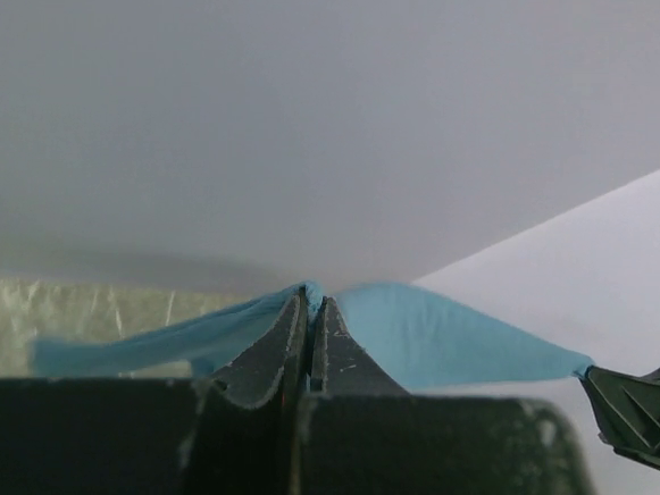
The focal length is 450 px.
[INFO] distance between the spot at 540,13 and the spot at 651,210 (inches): 21.4
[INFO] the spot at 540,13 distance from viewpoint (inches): 13.6
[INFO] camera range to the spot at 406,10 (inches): 12.3
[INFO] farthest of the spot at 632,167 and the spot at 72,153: spot at 632,167
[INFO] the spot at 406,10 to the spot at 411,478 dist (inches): 13.4
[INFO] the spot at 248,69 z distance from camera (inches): 12.9
